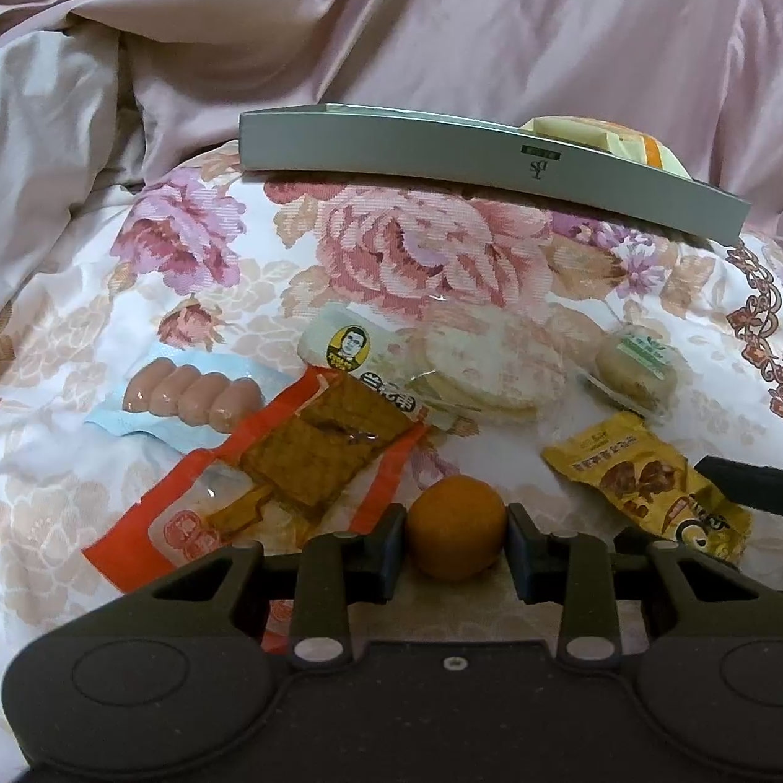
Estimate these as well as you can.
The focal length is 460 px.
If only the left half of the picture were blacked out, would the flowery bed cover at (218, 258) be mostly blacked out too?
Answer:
Yes
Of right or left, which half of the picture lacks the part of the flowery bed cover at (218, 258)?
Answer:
Right
